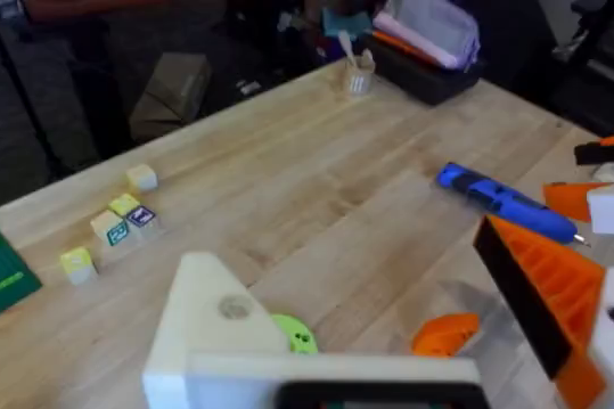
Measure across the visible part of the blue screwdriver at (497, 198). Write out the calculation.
Physical span ≈ 23.3 cm
Edge pixels: (440, 172), (584, 238)
Span in the image = √((584 - 440)² + (238 - 172)²) = 158 px
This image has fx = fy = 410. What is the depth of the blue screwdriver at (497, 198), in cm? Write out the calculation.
Distance from the camera = focal length × physical span / span in the image = 410 × 23.3 / 158 = 60.5 cm
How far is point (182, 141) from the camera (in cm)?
68.9
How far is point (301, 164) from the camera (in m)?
0.68
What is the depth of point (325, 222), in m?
0.60
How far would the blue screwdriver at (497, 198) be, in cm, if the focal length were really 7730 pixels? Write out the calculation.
Distance from the camera = focal length × physical span / span in the image = 7730 × 23.3 / 158 = 1139.9 cm
